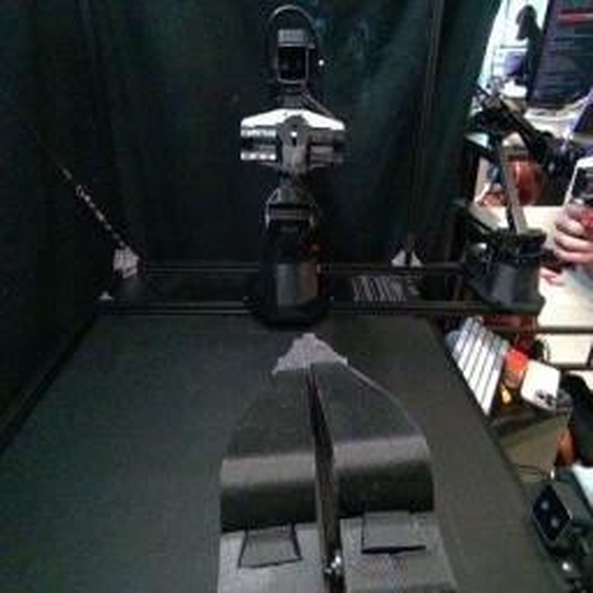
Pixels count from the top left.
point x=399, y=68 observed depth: 33.5 inches
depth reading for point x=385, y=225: 38.9 inches
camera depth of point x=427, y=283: 38.4 inches
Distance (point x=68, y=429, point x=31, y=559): 6.5 inches
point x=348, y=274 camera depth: 36.9 inches
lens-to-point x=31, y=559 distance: 15.9 inches
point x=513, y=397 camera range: 33.0 inches
